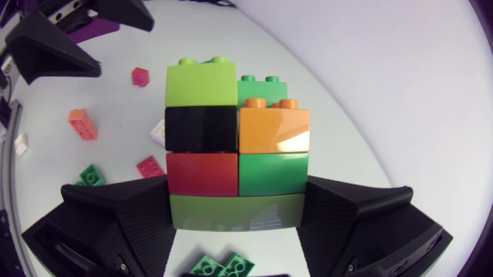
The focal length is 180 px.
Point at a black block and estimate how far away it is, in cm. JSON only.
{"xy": [201, 127], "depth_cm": 7.8}
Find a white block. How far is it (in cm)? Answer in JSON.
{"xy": [158, 131], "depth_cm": 24.8}
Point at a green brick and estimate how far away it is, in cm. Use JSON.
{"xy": [273, 173], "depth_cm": 7.9}
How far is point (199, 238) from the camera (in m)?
0.20
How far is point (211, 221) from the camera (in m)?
0.08
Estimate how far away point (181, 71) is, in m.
0.08
